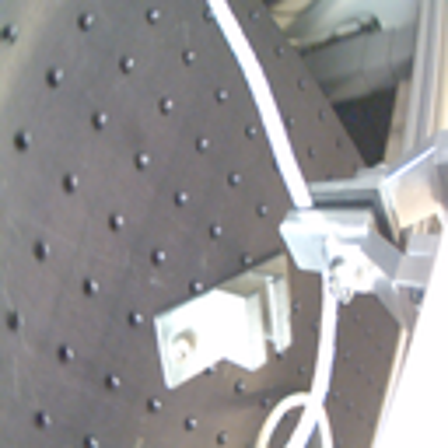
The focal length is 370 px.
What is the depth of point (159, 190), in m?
0.172
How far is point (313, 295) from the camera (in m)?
0.242
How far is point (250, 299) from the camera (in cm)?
17.0
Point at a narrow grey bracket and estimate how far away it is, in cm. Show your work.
Position in the image: (232, 320)
Endpoints: (164, 363), (289, 300)
Apparent size = √((289 − 164)² + (363 − 300)²) = 140 px
Actual size ≈ 6.7 cm
Distance = focal length × actual size ÷ apparent size = 370 × 6.7 ÷ 140 = 17.7 cm
